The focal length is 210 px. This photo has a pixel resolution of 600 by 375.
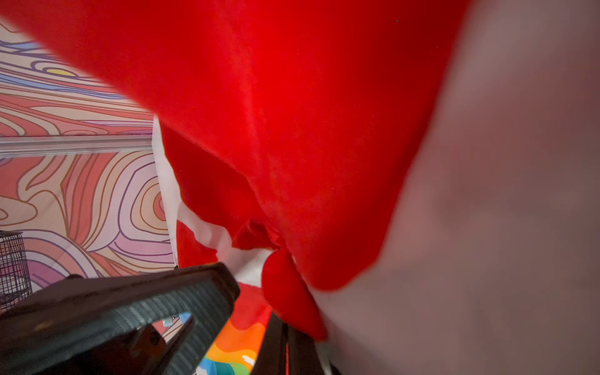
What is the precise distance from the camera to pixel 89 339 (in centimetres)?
7.6

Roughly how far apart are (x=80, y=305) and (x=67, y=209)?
2.205ft

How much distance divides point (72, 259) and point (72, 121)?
318mm

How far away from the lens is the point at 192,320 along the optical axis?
9.1cm

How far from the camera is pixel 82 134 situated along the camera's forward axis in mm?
531

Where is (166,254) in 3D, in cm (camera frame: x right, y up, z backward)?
(-38.2, -19.1, -64.0)

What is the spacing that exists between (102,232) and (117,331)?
2.182 feet

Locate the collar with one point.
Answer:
[283,292]

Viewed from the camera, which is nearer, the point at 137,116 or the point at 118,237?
the point at 137,116

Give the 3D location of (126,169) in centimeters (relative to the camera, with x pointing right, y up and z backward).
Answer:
(-48.8, 4.8, -61.9)

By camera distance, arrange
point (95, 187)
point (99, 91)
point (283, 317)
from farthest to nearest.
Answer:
point (95, 187)
point (99, 91)
point (283, 317)

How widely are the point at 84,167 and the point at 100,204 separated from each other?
10.0 centimetres

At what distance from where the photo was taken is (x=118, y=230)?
588 mm

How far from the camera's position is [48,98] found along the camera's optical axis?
388 millimetres

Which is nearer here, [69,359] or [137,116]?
[69,359]

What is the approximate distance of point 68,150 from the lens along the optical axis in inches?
21.55

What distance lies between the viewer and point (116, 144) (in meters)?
0.60

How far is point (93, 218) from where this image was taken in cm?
56.2
